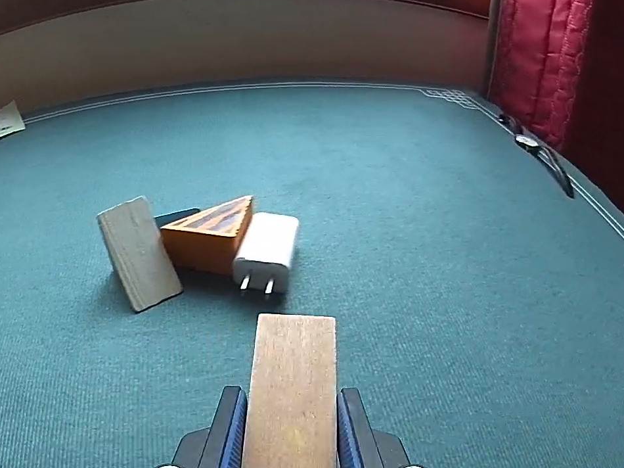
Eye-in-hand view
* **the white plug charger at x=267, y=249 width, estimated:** 1.1 inches
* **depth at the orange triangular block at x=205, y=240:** 8.4 inches
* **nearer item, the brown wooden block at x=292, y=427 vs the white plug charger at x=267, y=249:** the brown wooden block
